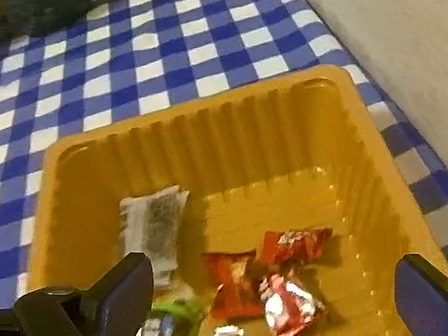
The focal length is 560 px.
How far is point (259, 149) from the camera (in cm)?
38.7
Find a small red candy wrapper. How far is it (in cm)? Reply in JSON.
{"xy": [285, 248], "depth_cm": 33.1}
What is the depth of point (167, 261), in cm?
32.0
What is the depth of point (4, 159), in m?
0.477
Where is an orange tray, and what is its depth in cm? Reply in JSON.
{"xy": [289, 150], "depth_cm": 38.9}
